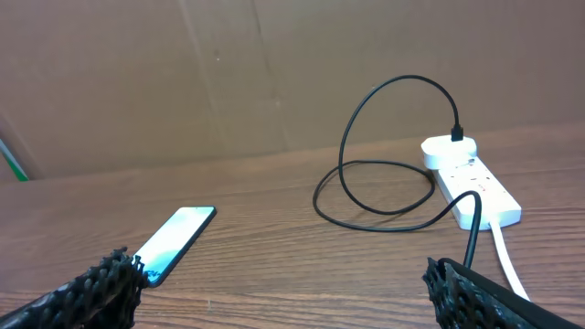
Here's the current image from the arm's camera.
<question>How far apart are the fingertips and the phone?</question>
<answer>About 371 millimetres.</answer>
